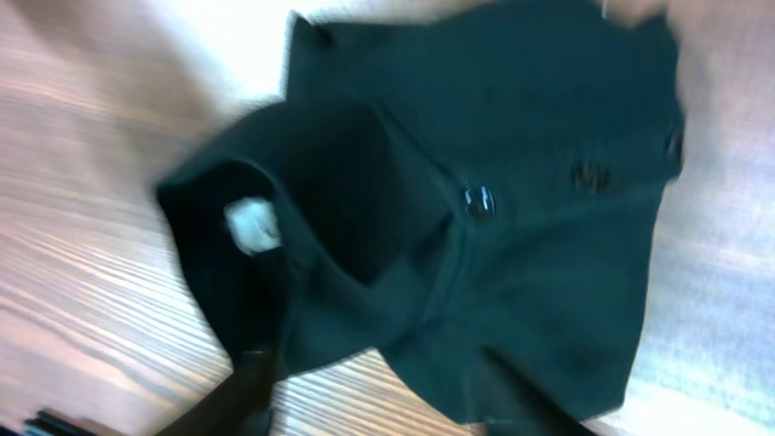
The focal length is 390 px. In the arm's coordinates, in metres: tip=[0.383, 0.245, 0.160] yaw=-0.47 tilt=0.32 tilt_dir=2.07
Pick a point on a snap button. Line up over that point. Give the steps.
Snap button: at (480, 200)
Going straight down, the gripper lands at: (446, 224)
Gap right in the picture ≈ 0.017 m
Gap up in the picture ≈ 0.014 m
Picture right, in the arm's axes = (cos(yaw), sin(yaw)) = (cos(-0.47), sin(-0.47)) = (0.892, -0.453)
Picture up, in the arm's axes = (-sin(yaw), cos(yaw)) = (0.453, 0.892)
Move = gap right · picture right + gap up · picture up = 0.017 · (0.892, -0.453) + 0.014 · (0.453, 0.892) = (0.022, 0.005) m
Target = tip + move = (0.383, 0.245) + (0.022, 0.005) = (0.405, 0.250) m
Distance to move = √(0.022² + 0.005²) = 0.023 m
Lined up before the move (within 0.02 m)? 0.023 ≥ 0.02, so no
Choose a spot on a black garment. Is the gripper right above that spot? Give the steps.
Black garment: at (461, 159)
Going straight down, the gripper lands at: (446, 224)
Gap right in the picture ≈ 0.007 m
Gap up in the picture ≈ 0.035 m
Picture right, in the arm's axes = (cos(yaw), sin(yaw)) = (cos(-0.47), sin(-0.47)) = (0.892, -0.453)
Picture up, in the arm's axes = (-sin(yaw), cos(yaw)) = (0.453, 0.892)
Move = gap right · picture right + gap up · picture up = 0.007 · (0.892, -0.453) + 0.035 · (0.453, 0.892) = (0.022, 0.028) m
Target = tip + move = (0.383, 0.245) + (0.022, 0.028) = (0.405, 0.273) m
Distance to move = √(0.022² + 0.028²) = 0.036 m
Lined up (within 0.02 m)? 0.036 ≥ 0.02, so no
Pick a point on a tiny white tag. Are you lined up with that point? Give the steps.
Tiny white tag: at (251, 218)
Going straight down, the gripper lands at: (446, 224)
Gap right in the picture ≈ -0.131 m
Gap up in the picture ≈ -0.009 m
Picture right, in the arm's axes = (cos(yaw), sin(yaw)) = (cos(-0.47), sin(-0.47)) = (0.892, -0.453)
Picture up, in the arm's axes = (-sin(yaw), cos(yaw)) = (0.453, 0.892)
Move = gap right · picture right + gap up · picture up = -0.131 · (0.892, -0.453) + (-0.009) · (0.453, 0.892) = (-0.121, 0.051) m
Target = tip + move = (0.383, 0.245) + (-0.121, 0.051) = (0.262, 0.296) m
Distance to move = √((-0.121)² + 0.051²) = 0.131 m
Lined up (within 0.02 m)? 0.131 ≥ 0.02, so no
